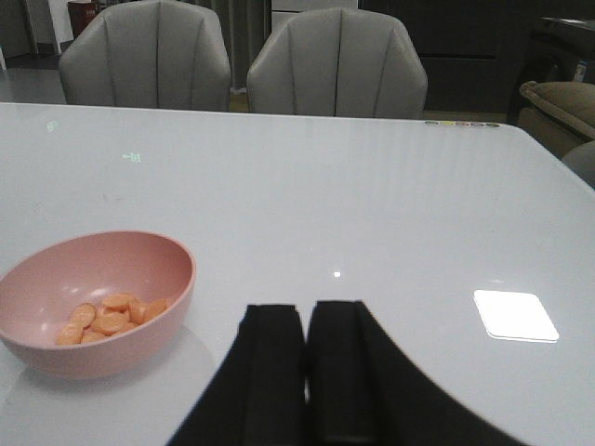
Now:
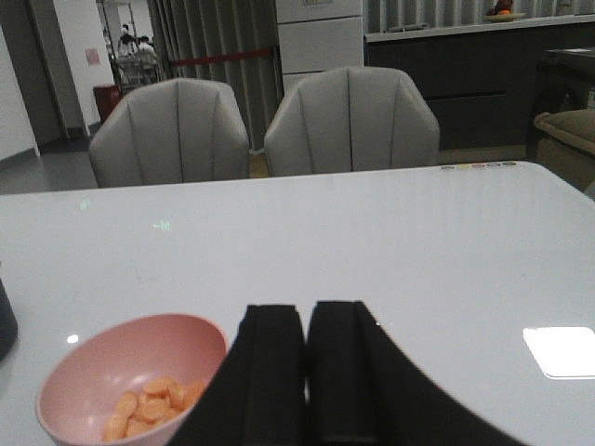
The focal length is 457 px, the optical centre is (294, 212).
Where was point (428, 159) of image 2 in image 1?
[412, 113]
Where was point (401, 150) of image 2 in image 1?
[385, 102]
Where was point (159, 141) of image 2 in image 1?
[135, 63]
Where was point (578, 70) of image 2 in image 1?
[571, 41]
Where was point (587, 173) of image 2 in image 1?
[562, 145]
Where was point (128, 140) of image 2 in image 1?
[102, 58]
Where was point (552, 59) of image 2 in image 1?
[547, 27]
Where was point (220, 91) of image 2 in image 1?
[205, 17]
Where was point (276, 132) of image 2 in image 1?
[261, 67]
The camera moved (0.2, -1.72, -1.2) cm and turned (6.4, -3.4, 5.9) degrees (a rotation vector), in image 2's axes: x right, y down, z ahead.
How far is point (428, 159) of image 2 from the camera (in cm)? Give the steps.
Match in image 1: (412, 113)
Lens distortion: small
Without the rotation = (412, 113) rotated by (-6.4, 3.4, -5.9) degrees = (431, 151)
Parallax in y = 151 - 159 = -8 px, too small to triangulate
Depth by eye ≈ 117.9 cm
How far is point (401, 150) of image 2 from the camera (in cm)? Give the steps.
Match in image 1: (385, 102)
Lens distortion: small
Without the rotation = (385, 102) rotated by (-6.4, 3.4, -5.9) degrees = (402, 144)
Parallax in y = 144 - 150 = -6 px, too small to triangulate
Depth by eye ≈ 123.5 cm
